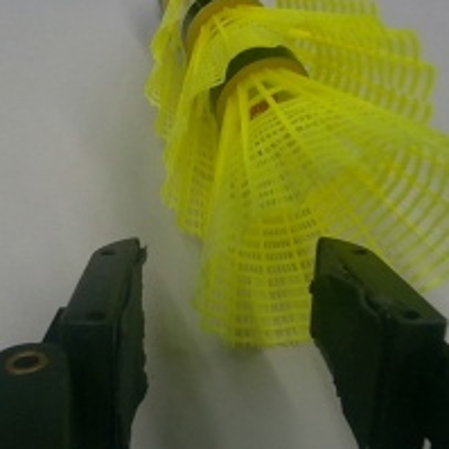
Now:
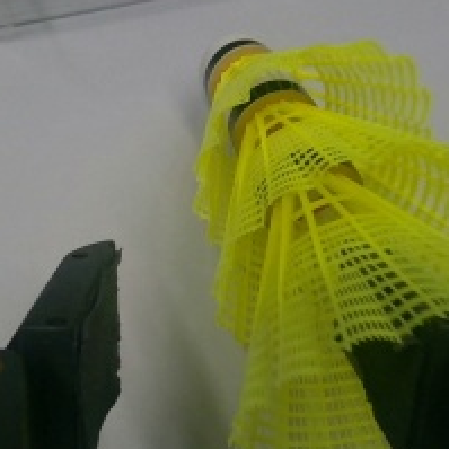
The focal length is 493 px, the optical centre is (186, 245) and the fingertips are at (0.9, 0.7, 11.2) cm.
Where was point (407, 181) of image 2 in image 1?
[353, 64]
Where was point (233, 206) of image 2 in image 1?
[181, 111]
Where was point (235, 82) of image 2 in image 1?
out of view
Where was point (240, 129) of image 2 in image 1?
[192, 33]
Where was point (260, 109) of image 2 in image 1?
[210, 15]
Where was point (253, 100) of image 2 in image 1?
[204, 5]
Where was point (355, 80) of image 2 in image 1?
out of view
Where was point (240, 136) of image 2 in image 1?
[192, 41]
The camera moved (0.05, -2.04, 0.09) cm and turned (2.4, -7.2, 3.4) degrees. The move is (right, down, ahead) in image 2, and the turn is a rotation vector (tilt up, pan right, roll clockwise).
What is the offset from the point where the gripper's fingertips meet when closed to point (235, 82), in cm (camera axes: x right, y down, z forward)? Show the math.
Same point in image 1: out of view, so can't triangulate
Depth ≈ 13.1 cm
Right of the camera = (x − centre x) × depth / focal length = (235 − 186) × 13.1 / 493 = 1.3 cm
Down from the camera = (y − centre y) × depth / focal length = (82 − 245) × 13.1 / 493 = -4.3 cm
Offset = (right, down, depth) − fingertips = (1.3, -4.3, 13.1) − (0.9, 0.7, 11.2) = (0.4, -5.0, 1.9) cm
Would closing now pinch that exact spot? no
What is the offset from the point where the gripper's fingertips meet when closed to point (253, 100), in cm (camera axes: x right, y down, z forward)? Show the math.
Same point in image 1: (204, 5)
Lens distortion: small
With the camera's turn undone = (204, 5) rotated by (-2.4, 7.2, -3.4) degrees = (252, 25)
Disparity in y = 25 − 100 = -75 px
Pixels from centre = 25 − 245 = -220 px
Depth = (focal length × move down − pixels from centre × move ahead) / disparity = (493 × (-2.04) − (-220) × 0.09) / (-75) = (-1005.72 − (-19.8)) / (-75) = -985.92 / (-75) = 13.1 cm
Right of the camera = (x − centre x) × depth / focal length = (253 − 186) × 13.1 / 493 = 1.8 cm
Down from the camera = (y − centre y) × depth / focal length = (100 − 245) × 13.1 / 493 = -3.9 cm
Offset = (right, down, depth) − fingertips = (1.8, -3.9, 13.1) − (0.9, 0.7, 11.2) = (0.9, -4.6, 1.9) cm
Would closing now pinch that exact spot? no
